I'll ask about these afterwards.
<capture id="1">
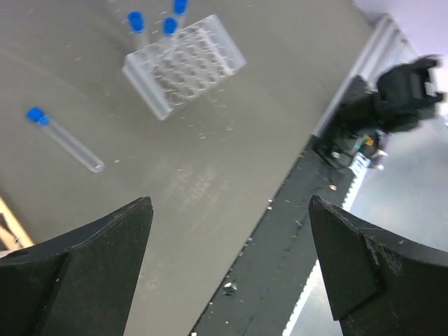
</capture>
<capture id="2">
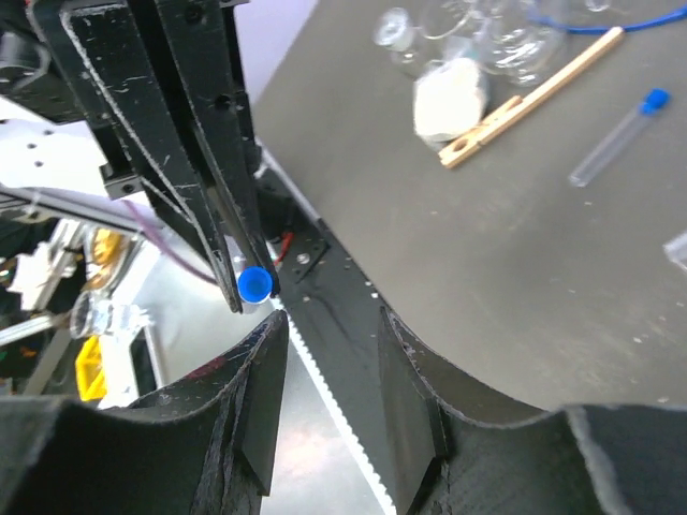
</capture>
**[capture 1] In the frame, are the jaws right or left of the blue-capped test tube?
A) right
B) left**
A)

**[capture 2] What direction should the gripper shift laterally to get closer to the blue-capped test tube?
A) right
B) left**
A)

